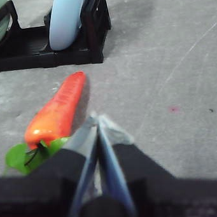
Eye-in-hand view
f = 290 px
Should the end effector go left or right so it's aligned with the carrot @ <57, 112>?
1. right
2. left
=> 2. left
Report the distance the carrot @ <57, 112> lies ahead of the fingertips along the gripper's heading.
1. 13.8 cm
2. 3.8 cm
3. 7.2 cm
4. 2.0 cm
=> 1. 13.8 cm
